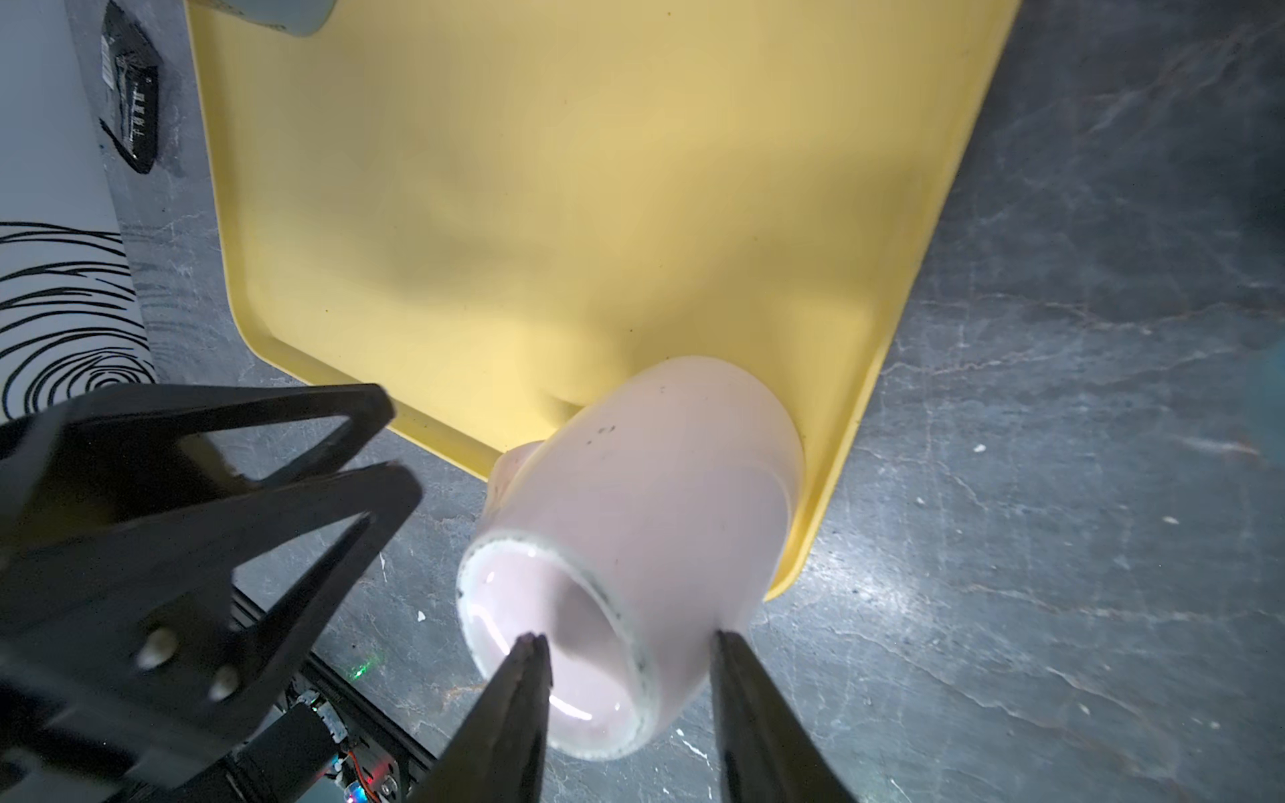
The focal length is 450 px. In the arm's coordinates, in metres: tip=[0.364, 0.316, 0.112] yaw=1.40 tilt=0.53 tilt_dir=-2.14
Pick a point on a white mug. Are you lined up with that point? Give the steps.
White mug: pixel (622, 556)
Where the gripper would land: (623, 655)
Offset right in the image ≈ 0.000 m
Offset up in the image ≈ 0.022 m
Image right, in the arm's axes = (cos(yaw), sin(yaw)) = (cos(1.40), sin(1.40)) = (0.170, 0.985)
Image up, in the arm's axes = (-sin(yaw), cos(yaw)) = (-0.985, 0.170)
Move = offset right × image right + offset up × image up = 0.000 × (0.170, 0.985) + 0.022 × (-0.985, 0.170) = (-0.022, 0.004) m
Goal = tip + move = (0.364, 0.316) + (-0.022, 0.004) = (0.342, 0.320) m
Distance to move = √((-0.022)² + 0.004²) = 0.022 m
Lined up (within 0.02 m)? 0.022 ≥ 0.02, so no
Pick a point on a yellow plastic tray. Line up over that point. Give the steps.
Yellow plastic tray: pixel (529, 199)
Where the gripper would land: (623, 655)
Offset right in the image ≈ -0.095 m
Offset up in the image ≈ 0.099 m
Image right, in the arm's axes = (cos(yaw), sin(yaw)) = (cos(1.40), sin(1.40)) = (0.170, 0.985)
Image up, in the arm's axes = (-sin(yaw), cos(yaw)) = (-0.985, 0.170)
Move = offset right × image right + offset up × image up = -0.095 × (0.170, 0.985) + 0.099 × (-0.985, 0.170) = (-0.114, -0.077) m
Goal = tip + move = (0.364, 0.316) + (-0.114, -0.077) = (0.250, 0.239) m
Distance to move = √((-0.114)² + (-0.077)²) = 0.138 m
Lined up already (within 0.02 m)? 0.138 ≥ 0.02, so no
